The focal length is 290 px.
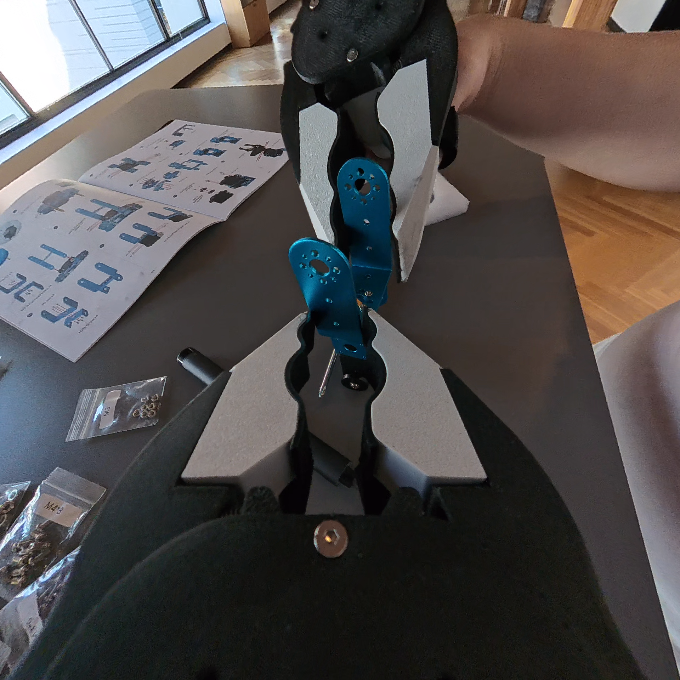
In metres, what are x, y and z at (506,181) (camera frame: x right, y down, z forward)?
(0.190, -0.180, 0.324)

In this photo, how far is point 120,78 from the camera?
3.322 m

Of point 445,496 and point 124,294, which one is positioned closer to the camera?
point 445,496

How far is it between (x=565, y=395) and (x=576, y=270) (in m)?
1.862

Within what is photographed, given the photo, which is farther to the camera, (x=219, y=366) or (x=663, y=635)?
(x=219, y=366)

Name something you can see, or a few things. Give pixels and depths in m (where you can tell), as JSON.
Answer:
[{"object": "dark table", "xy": [497, 368], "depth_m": 0.206}, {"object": "thin metal shaft", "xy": [327, 371], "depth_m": 0.206}, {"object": "open instruction booklet", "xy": [129, 220], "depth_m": 0.329}, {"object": "small brass fastener", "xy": [362, 303]}]

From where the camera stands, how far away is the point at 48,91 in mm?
2806

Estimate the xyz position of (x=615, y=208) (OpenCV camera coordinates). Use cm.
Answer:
(176.6, -84.5, 183.2)

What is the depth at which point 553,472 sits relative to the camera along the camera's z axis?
6.59 inches

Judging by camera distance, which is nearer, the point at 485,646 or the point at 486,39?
the point at 485,646

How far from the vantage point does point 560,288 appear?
0.782ft

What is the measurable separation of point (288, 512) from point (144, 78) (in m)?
4.976

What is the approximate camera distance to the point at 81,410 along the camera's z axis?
21.6 cm

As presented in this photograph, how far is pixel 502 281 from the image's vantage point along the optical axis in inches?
9.78

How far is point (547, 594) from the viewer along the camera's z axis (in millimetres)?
47

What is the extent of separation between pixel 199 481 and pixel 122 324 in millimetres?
264

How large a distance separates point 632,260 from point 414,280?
2.079m

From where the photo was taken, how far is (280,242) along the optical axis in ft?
0.999
